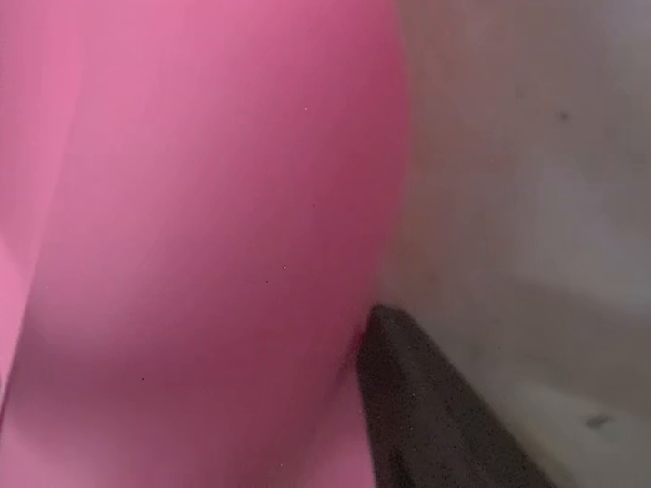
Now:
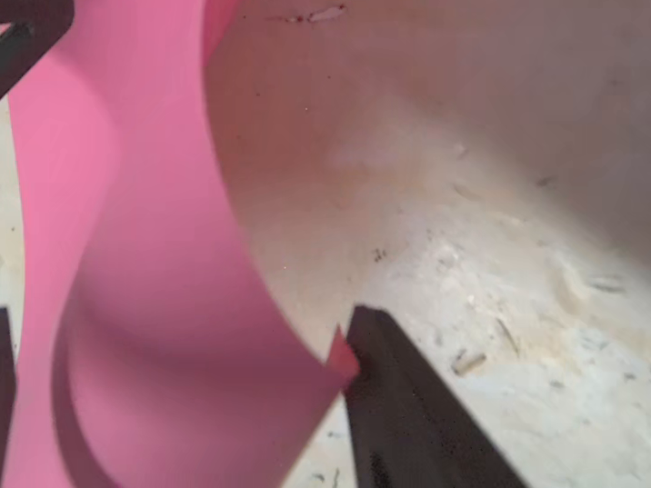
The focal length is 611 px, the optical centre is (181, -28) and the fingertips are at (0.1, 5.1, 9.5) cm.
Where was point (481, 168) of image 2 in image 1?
[500, 394]
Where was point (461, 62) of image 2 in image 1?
[467, 226]
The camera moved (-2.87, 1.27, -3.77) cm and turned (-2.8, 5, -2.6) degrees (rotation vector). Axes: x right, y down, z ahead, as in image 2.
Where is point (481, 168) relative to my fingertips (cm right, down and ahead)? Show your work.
In image 1: (500, 394)
Lens distortion: small
Corrected for the turn = (500, 394) rotated by (2.8, -5, 2.6) degrees = (409, 348)
Shift in y = 348 - 168 = 180 px
Pixels from centre = 348 - (-28) = 376 px
Depth = (focal length * move down - pixels from centre * move ahead) / shift = (611 * 1.27 - 376 * (-3.77)) / 180 = (775.97 - (-1417.52)) / 180 = 2193.49 / 180 = 12.2 cm
Right of the camera ≈ 6.0 cm
Down from the camera ≈ 3.6 cm
Offset = (right, down, depth) - fingertips = (6.0, 3.6, 12.2) - (0.1, 5.1, 9.5) = (5.9, -1.5, 2.7) cm
Is that point where the fingertips would close? no
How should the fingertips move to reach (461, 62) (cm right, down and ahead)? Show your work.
In image 1: (467, 226)
Lens distortion: small
Corrected for the turn = (467, 226) rotated by (2.8, -5, 2.6) degrees = (389, 194)
Shift in y = 194 - 62 = 132 px
Pixels from centre = 194 - (-28) = 222 px
Depth = (focal length * move down - pixels from centre * move ahead) / shift = (611 * 1.27 - 222 * (-3.77)) / 132 = (775.97 - (-836.94)) / 132 = 1612.91 / 132 = 12.2 cm
Right of the camera = (x - centre x) * depth / focal length = (461 - 181) * 12.2 / 611 = 5.6 cm
Down from the camera = (y - centre y) * depth / focal length = (62 - (-28)) * 12.2 / 611 = 1.8 cm
Offset = (right, down, depth) - fingertips = (5.6, 1.8, 12.2) - (0.1, 5.1, 9.5) = (5.5, -3.3, 2.7) cm
Is that point where the fingertips would close? no
